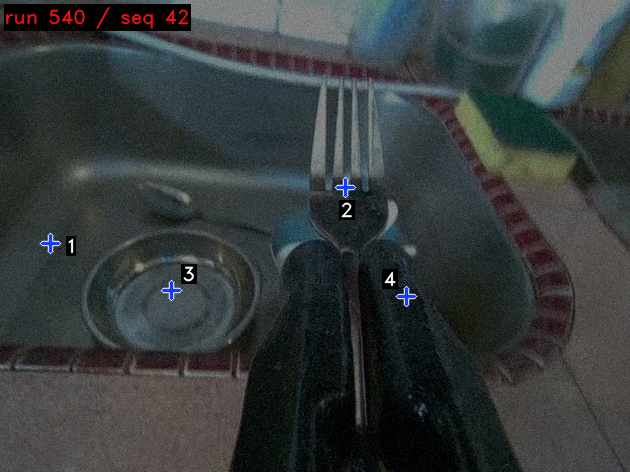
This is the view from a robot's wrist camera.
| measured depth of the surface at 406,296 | 74 mm |
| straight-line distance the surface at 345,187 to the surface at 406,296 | 64 mm |
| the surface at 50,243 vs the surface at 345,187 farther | the surface at 50,243 |
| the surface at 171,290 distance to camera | 380 mm |
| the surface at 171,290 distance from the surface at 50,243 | 119 mm |
